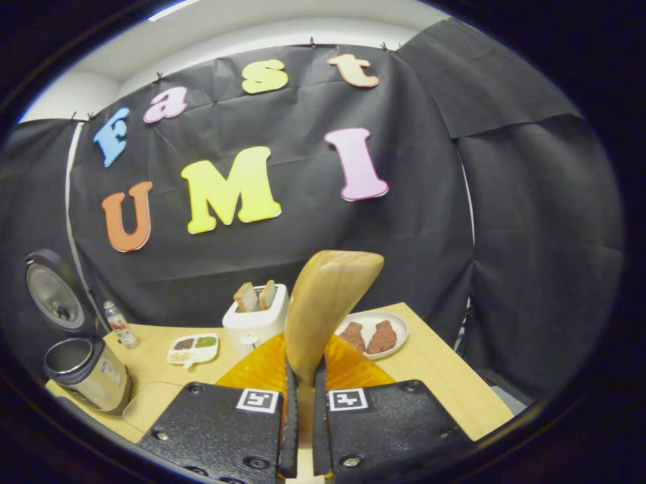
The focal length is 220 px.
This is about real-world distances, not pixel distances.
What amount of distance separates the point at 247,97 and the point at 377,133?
557mm

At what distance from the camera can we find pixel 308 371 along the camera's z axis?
8.7 cm

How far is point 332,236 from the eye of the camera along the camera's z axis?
2.381 ft

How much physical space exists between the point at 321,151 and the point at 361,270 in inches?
28.79

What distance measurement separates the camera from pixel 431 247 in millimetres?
765

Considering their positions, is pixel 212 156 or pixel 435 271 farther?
pixel 435 271

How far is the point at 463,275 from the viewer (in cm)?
79.5

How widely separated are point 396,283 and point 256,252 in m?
0.527

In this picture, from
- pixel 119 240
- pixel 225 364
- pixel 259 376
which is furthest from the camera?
pixel 119 240

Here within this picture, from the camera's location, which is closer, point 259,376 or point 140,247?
point 259,376

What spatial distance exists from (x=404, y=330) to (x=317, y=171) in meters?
0.617

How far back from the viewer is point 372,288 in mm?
761

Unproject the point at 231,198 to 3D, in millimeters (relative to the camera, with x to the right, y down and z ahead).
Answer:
(-318, -177, 700)

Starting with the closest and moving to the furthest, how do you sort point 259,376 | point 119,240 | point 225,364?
point 259,376
point 225,364
point 119,240

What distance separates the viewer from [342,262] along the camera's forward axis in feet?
0.280

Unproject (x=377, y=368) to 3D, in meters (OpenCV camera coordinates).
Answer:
(0.029, 0.070, 0.089)

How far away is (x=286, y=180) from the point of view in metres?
0.711

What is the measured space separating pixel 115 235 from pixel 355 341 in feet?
3.322

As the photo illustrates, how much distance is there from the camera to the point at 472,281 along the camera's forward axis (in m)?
0.798

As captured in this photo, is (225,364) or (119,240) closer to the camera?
(225,364)

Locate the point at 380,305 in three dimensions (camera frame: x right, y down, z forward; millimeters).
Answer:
(224, 272, 774)

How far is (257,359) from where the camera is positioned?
94 millimetres

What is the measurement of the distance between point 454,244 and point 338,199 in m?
0.520
